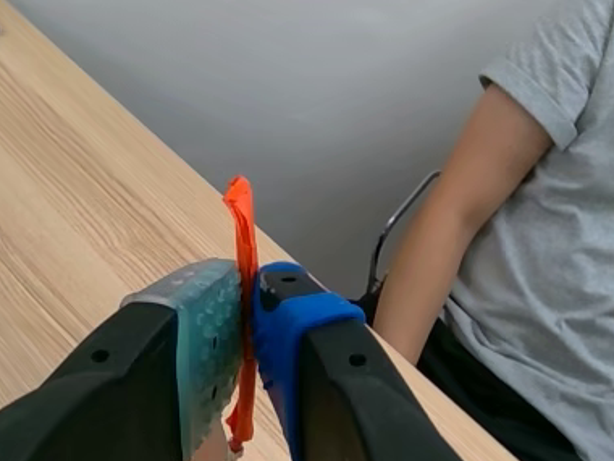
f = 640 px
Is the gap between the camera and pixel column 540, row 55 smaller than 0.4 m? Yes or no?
no
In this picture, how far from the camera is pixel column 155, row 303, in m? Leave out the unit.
0.101
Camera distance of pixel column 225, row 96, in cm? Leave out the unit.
96.8
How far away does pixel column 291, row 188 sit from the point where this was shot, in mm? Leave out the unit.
1087
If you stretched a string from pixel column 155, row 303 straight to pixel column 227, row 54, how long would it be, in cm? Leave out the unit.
86.9
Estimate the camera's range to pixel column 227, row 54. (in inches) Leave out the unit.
36.4
